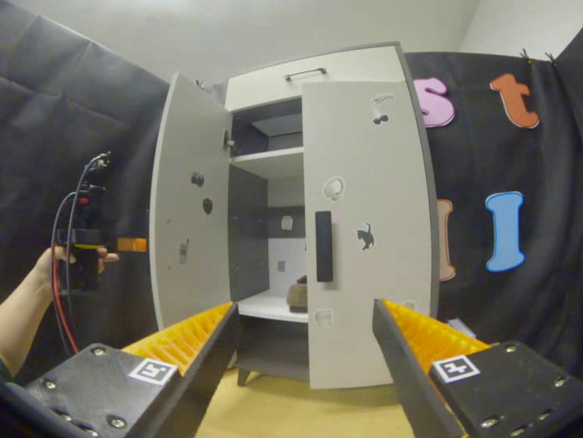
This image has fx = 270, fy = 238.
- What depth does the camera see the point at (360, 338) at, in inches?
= 19.0
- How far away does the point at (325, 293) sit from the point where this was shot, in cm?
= 48.5
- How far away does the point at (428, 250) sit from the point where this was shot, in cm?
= 48.2
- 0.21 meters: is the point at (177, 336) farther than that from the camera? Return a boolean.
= False
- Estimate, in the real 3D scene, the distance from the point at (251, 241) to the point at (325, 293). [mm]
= 397
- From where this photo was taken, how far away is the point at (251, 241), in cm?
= 82.3
